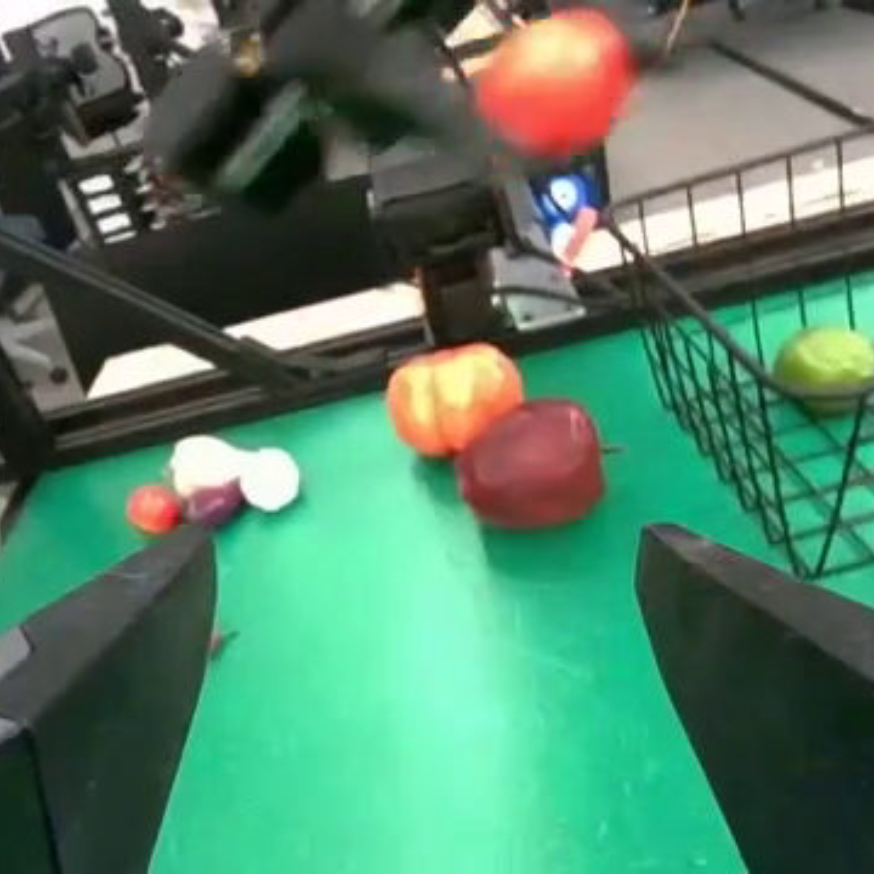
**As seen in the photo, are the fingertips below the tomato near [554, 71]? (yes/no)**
Yes

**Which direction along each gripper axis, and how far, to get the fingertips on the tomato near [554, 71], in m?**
Right by 0.033 m, up by 0.070 m, forward by 0.111 m

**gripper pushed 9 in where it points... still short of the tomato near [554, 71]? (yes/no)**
No

